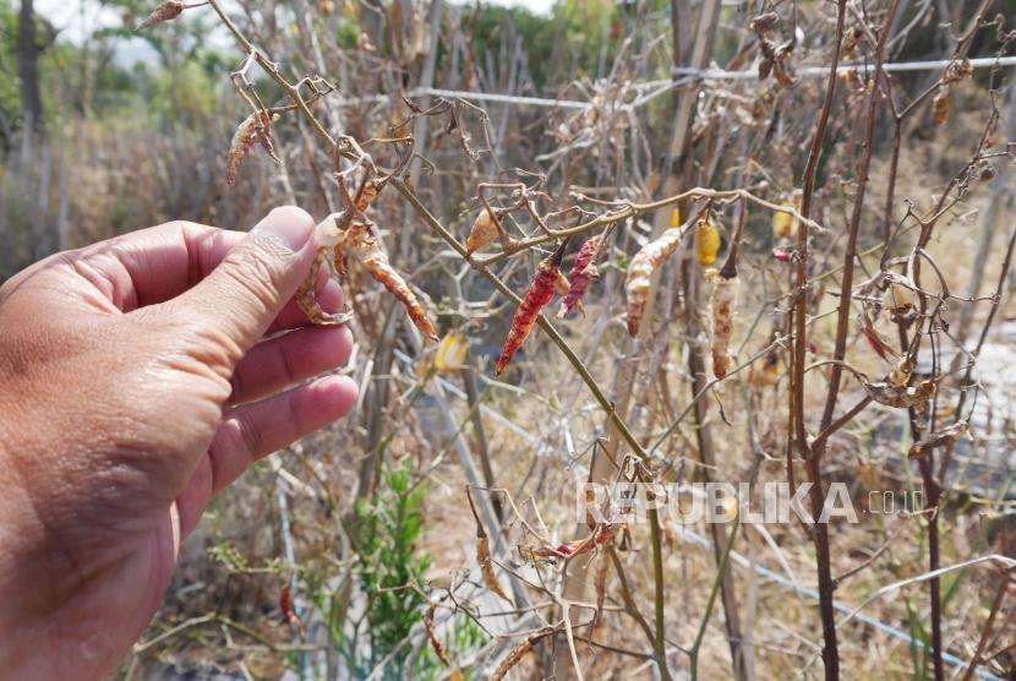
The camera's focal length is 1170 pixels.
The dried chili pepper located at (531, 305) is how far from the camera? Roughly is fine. 40 cm
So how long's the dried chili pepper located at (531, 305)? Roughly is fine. 5 cm
